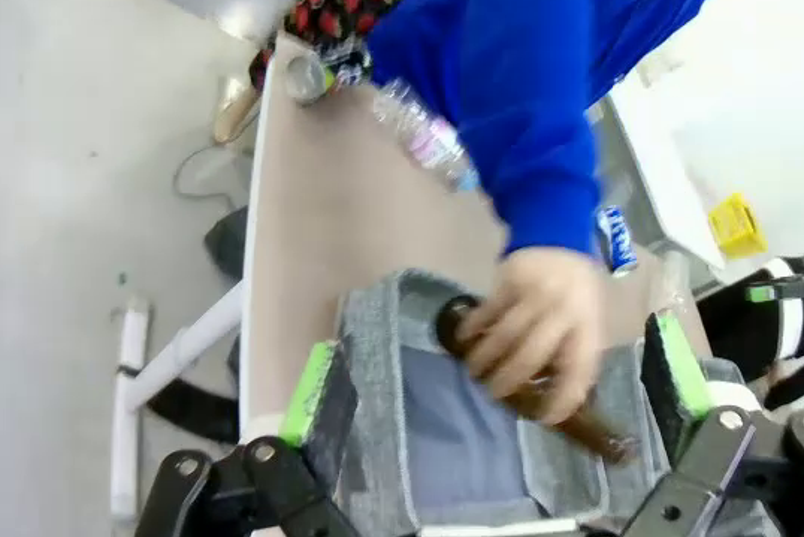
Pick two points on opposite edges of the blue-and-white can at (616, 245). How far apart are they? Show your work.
Actual size ≈ 14.1 cm
Edges: (606, 206), (624, 274)
Apparent size = sqrt((624 - 606)^2 + (274 - 206)^2) = 70 px
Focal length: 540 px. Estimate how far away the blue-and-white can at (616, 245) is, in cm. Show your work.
Depth = focal length * actual size / apparent size = 540 * 14.1 / 70 = 108.8 cm
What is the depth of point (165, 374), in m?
0.789
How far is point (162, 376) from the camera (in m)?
0.797
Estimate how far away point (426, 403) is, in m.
0.500
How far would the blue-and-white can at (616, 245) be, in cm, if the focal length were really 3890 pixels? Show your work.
Depth = focal length * actual size / apparent size = 3890 * 14.1 / 70 = 783.6 cm
